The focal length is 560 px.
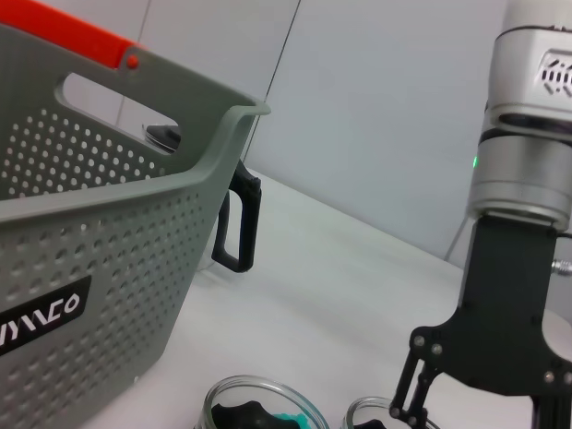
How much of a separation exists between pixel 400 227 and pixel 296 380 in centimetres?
54.2

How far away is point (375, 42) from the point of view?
903 millimetres

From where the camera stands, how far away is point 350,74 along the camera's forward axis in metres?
0.927

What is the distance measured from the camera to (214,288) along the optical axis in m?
0.536

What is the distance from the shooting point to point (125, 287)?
28.2 centimetres

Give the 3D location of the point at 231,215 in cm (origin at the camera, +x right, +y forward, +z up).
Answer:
(-7.1, 72.0, -0.1)

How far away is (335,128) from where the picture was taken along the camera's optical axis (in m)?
0.952

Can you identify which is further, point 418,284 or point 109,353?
point 418,284

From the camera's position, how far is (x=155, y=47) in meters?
0.644

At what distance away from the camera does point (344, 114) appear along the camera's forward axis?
3.091 feet

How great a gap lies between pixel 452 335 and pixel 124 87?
280 mm

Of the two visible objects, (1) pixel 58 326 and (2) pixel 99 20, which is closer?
(1) pixel 58 326

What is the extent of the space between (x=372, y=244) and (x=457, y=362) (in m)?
0.533

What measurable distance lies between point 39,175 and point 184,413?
221 millimetres

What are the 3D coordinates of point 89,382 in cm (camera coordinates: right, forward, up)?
(-10.1, 29.2, -8.7)

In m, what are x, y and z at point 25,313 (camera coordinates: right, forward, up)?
(-0.100, 0.218, -0.038)

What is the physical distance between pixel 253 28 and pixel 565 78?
0.602 meters

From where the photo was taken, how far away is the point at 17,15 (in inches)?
16.58

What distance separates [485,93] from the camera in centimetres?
85.5

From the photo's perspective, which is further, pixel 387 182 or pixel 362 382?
pixel 387 182

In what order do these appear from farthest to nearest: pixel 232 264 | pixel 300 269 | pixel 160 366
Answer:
pixel 300 269
pixel 232 264
pixel 160 366

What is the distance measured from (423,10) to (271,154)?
13.38 inches

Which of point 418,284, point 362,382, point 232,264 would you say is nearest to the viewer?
point 362,382
